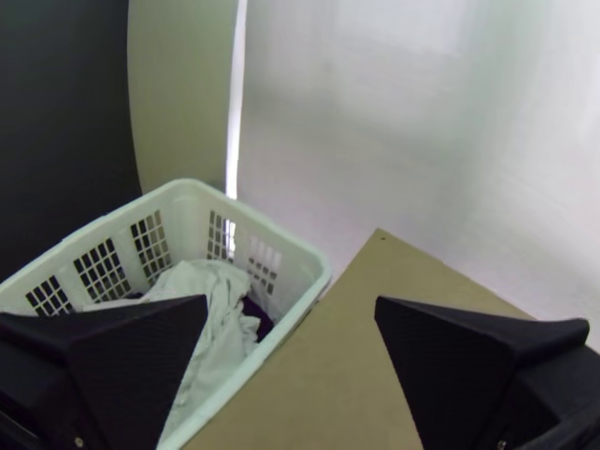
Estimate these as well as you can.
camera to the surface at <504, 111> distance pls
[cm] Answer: 37.8
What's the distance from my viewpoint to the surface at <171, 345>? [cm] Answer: 7.5
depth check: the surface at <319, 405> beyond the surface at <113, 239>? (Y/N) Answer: N.
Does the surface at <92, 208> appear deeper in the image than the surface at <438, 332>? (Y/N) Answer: Y.
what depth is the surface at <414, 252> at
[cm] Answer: 53.7
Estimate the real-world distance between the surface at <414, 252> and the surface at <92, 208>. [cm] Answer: 115.7
